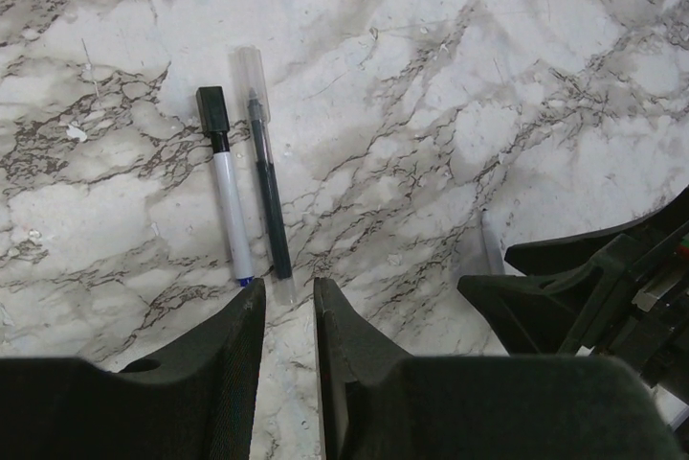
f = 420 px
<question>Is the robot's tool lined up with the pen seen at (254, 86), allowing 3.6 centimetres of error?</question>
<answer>Yes</answer>
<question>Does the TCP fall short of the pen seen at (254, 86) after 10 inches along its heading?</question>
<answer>No</answer>
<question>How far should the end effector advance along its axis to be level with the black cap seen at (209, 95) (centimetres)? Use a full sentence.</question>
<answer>The approach depth from the fingertips to the black cap seen at (209, 95) is about 10.7 centimetres.</answer>
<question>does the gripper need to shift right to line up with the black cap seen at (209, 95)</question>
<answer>No</answer>
